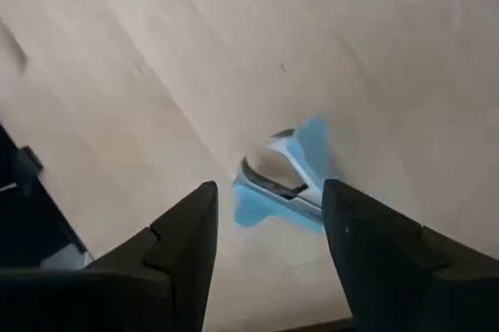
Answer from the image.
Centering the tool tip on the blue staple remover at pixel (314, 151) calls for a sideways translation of 1 inch right.
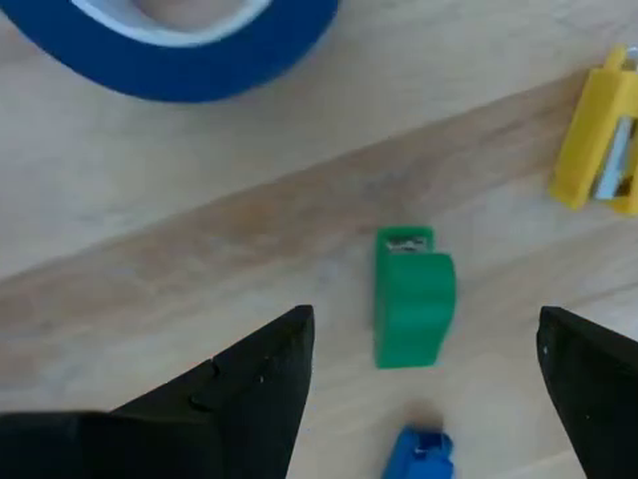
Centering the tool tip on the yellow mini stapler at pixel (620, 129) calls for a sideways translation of 2 inches right.
